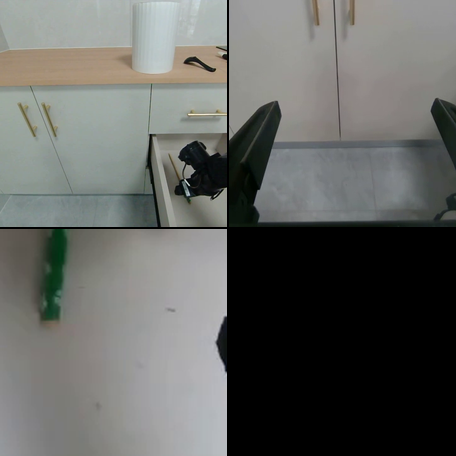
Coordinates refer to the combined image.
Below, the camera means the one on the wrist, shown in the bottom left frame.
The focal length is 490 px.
Q1. Between the point at (212,360) and the point at (63,287), what's the distance, in mm? Number only.
A1. 68

Q2. Compute the depth of the point at (63,287) in camera coordinates. Give it in mm. Number only.
A2. 186

Q3. For this image, determine the depth of the point at (40,314). Give it in mm. Number only.
A3. 187

